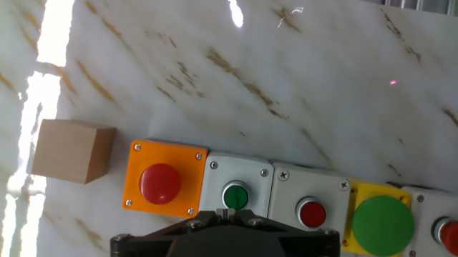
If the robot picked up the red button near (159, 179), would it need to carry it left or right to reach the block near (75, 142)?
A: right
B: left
B
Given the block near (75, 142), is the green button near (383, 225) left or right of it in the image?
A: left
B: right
B
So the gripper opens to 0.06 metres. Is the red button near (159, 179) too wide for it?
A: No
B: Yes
A
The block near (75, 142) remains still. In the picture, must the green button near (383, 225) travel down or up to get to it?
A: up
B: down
A
